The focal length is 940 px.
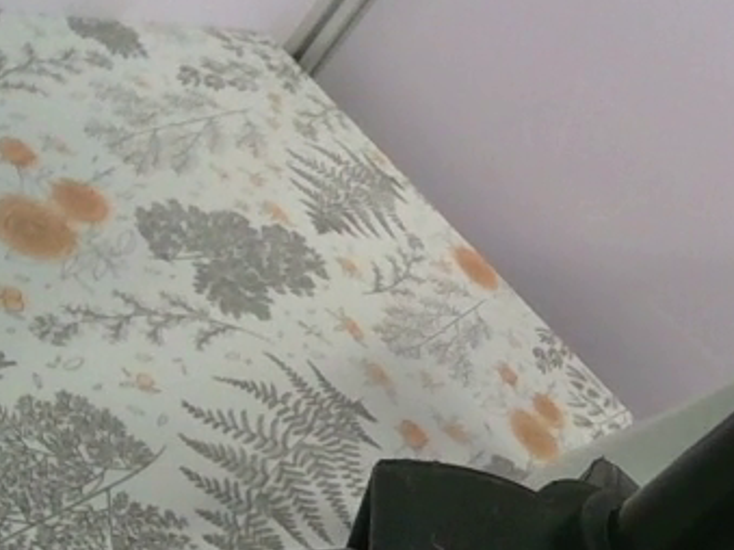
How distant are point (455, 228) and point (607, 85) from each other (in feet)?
0.595

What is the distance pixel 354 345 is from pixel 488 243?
29.1cm

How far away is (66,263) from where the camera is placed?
1.508 feet

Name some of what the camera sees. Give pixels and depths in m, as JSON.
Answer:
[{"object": "tripod hub", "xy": [479, 518], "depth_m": 0.113}]

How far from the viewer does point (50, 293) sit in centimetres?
43.9

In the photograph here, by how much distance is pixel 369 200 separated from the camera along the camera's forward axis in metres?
0.710

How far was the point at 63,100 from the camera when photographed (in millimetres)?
556

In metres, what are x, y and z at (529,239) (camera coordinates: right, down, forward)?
(0.141, -0.031, 0.796)

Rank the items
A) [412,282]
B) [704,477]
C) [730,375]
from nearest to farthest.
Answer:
[704,477] → [412,282] → [730,375]

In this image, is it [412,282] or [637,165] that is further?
[637,165]

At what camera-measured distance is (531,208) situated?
0.791 meters

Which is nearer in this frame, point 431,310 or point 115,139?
point 115,139

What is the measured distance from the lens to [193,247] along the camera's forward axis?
0.529 metres

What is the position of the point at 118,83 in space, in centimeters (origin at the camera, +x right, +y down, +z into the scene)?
(-15.0, -11.8, 60.4)

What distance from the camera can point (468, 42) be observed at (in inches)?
31.15

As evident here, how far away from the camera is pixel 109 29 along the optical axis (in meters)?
0.651

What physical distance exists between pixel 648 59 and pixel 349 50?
0.267m

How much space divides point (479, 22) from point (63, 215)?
42.7 cm
